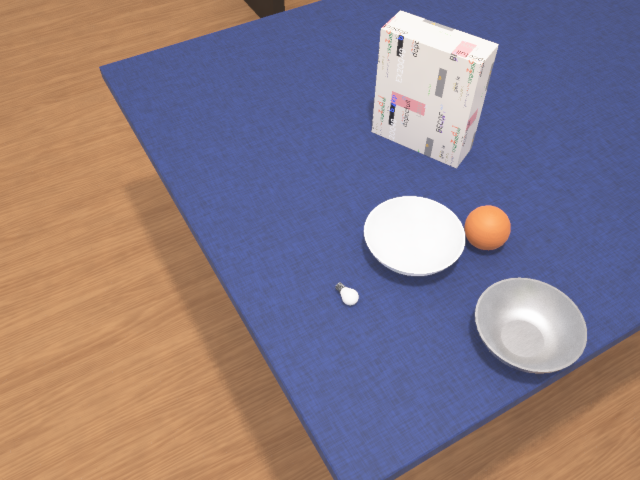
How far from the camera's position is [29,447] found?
1.371 meters

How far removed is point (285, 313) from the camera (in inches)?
34.11

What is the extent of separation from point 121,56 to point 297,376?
1.870m

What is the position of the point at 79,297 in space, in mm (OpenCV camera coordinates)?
(-630, 151, 1624)

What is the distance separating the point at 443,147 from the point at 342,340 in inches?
15.47

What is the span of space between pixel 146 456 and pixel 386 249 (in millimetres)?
791

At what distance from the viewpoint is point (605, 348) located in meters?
0.851

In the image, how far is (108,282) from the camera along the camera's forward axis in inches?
65.14

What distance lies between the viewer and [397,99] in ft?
3.361

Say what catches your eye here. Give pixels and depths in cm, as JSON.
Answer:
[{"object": "box", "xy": [431, 86], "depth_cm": 96.7}]

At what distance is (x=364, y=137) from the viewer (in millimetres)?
1101

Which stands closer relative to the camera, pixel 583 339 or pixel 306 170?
pixel 583 339

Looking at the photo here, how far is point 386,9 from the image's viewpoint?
4.492 feet

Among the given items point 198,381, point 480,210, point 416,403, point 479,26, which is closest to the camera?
point 416,403

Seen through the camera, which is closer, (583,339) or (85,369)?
(583,339)

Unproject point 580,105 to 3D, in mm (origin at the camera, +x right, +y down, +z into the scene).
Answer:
(488, -252, 1160)

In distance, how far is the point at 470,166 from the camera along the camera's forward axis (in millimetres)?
1055

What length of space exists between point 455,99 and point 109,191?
124.3 cm
